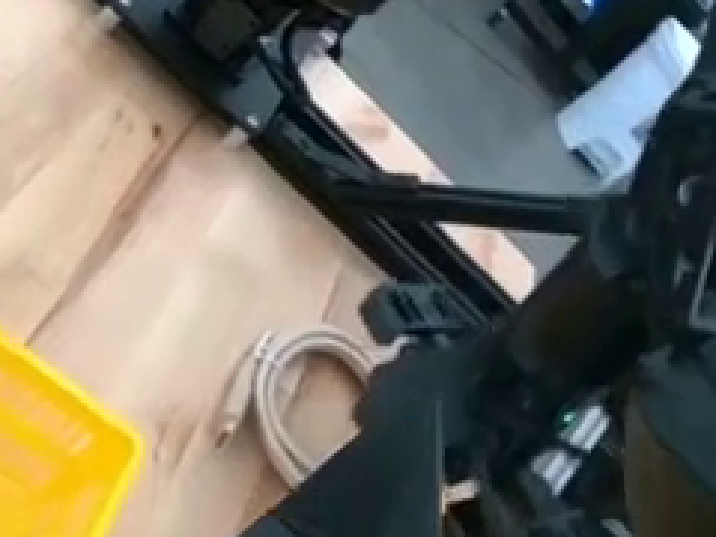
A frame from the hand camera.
I'd like to know the distance between pixel 356,281 and pixel 601,58. Use centimetres. That's roughly 362.0cm.
How far is pixel 326,535 from me, looking through this camera, in centimetres? Looks like 7.2cm.
Straight-line distance, pixel 326,535 to pixel 168,323, in centimetres? roughly 46.8cm
Please report the distance between the lens and pixel 243,246. Use centimetres. About 61.0cm.
What distance separates pixel 383,493 from the camera, in centimetres? It's roughly 7.9cm from the lens.
